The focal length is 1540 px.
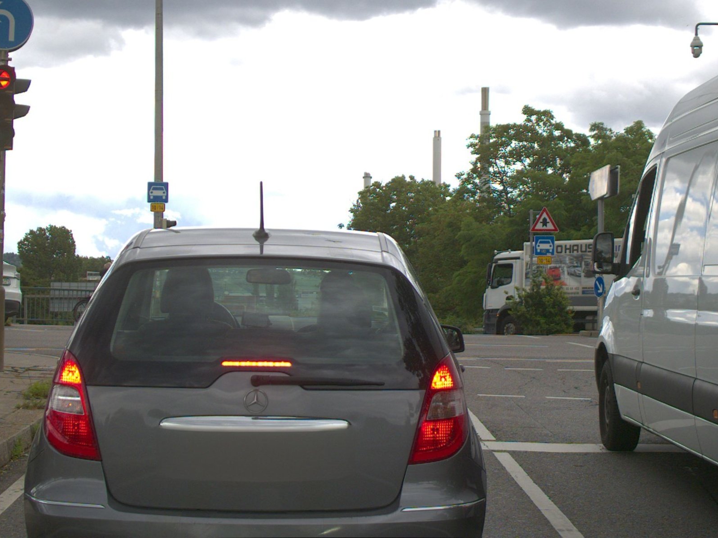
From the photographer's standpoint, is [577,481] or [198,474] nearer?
[198,474]

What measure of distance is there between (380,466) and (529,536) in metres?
2.90

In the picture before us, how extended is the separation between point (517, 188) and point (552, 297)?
102 ft

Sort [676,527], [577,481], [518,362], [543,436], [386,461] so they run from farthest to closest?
[518,362] > [543,436] > [577,481] > [676,527] > [386,461]

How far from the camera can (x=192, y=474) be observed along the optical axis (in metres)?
5.51

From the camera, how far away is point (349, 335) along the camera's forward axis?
220 inches

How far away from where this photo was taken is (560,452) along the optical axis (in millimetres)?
11665

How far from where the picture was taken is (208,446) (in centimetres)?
544

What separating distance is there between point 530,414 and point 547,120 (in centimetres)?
6306

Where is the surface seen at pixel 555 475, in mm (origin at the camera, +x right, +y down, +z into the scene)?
(1317, 1380, 10338)

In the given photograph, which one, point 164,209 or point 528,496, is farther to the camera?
point 164,209

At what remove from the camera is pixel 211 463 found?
557cm

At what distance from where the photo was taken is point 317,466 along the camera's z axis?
5.49 meters

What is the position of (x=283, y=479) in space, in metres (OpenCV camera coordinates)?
(-0.27, 0.75, 5.55)

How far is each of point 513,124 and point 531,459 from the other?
65.9 m

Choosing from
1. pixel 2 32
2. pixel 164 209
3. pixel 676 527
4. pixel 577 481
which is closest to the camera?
pixel 676 527

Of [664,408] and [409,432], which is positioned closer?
[409,432]

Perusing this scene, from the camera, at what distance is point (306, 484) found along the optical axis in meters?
5.57

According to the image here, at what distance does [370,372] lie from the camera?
5.99m

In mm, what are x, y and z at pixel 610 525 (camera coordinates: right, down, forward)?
(1389, 1407, 8522)

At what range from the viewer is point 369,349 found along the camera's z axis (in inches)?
236

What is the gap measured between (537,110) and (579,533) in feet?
225

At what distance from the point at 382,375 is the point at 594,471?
5540 mm
